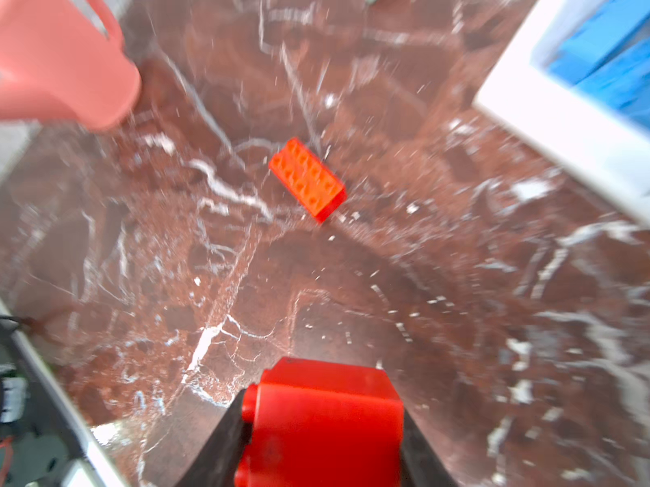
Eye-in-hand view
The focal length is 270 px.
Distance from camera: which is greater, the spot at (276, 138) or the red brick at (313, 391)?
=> The spot at (276, 138) is the more distant one.
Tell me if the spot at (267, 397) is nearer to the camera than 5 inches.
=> yes
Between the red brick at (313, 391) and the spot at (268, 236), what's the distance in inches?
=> Around 6.8 inches, point to point.
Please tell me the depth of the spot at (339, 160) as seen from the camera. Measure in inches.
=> It's about 9.3 inches away.
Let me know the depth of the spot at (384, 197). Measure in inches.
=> Roughly 8.6 inches from the viewpoint.
